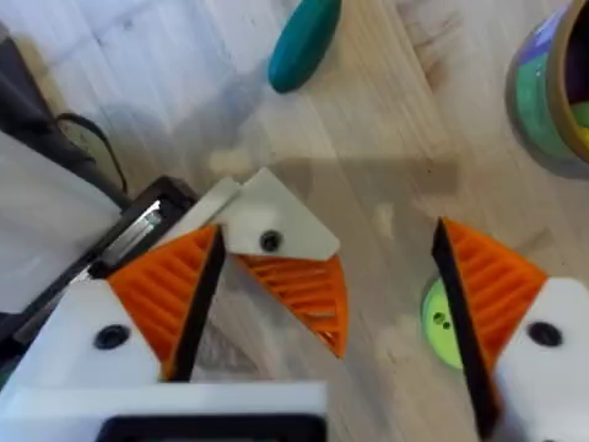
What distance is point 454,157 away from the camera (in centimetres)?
36.3

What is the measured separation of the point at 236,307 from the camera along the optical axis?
0.388m

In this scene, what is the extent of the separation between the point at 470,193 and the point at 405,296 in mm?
103

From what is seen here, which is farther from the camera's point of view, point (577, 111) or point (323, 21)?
point (323, 21)

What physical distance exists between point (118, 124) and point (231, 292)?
0.166 m

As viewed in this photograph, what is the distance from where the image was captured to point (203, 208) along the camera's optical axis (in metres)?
0.192

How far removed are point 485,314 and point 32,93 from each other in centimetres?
38.1

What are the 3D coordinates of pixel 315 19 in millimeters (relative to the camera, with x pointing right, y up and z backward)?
(16, 148, -327)

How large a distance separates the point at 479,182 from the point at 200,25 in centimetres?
25.9

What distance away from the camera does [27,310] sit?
0.735 feet

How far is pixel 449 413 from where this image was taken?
392 mm

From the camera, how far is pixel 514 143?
35.9cm

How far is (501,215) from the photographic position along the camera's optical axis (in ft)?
1.204

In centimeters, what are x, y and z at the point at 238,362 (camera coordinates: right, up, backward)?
(-4.8, -12.3, -39.4)

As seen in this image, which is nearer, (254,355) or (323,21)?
(323,21)

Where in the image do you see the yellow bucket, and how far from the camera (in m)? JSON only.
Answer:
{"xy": [536, 91], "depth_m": 0.292}

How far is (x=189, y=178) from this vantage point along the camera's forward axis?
0.375 meters

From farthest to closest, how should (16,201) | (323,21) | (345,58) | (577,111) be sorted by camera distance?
(345,58), (323,21), (577,111), (16,201)
